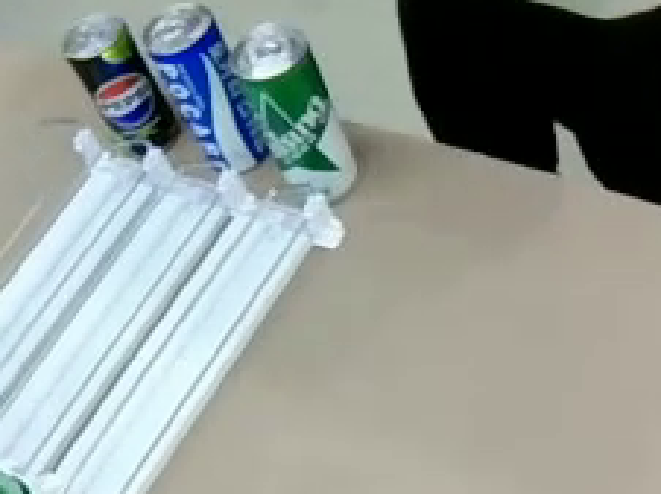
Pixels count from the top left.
I'm about to grab the green can seen at [276, 65]. How wide is it in mm?
Answer:
51
Which one is less deep in the scene, the green can seen at [276, 65] or the can rack?
Answer:
green can
